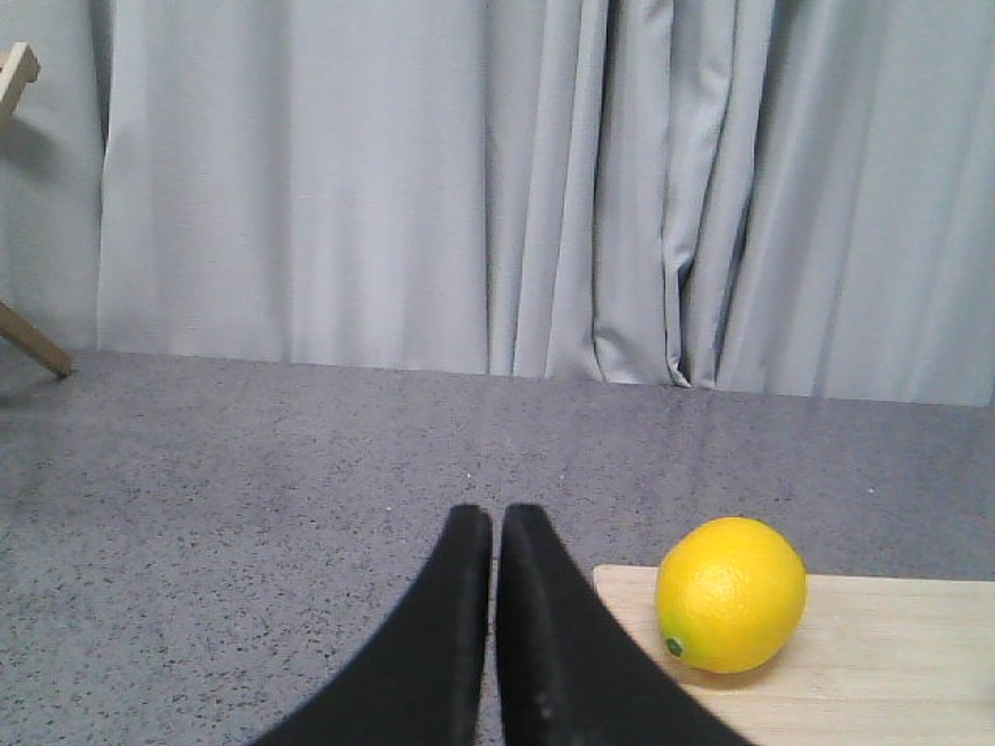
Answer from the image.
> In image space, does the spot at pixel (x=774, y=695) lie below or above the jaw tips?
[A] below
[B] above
A
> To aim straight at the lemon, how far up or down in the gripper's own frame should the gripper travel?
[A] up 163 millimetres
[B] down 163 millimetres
B
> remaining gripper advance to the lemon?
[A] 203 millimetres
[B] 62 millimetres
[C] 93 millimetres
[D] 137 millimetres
A
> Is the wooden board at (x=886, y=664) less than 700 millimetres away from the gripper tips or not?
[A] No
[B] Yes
B
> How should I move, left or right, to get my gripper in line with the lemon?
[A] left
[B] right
B
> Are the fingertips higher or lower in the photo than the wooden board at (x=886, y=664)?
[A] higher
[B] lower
A
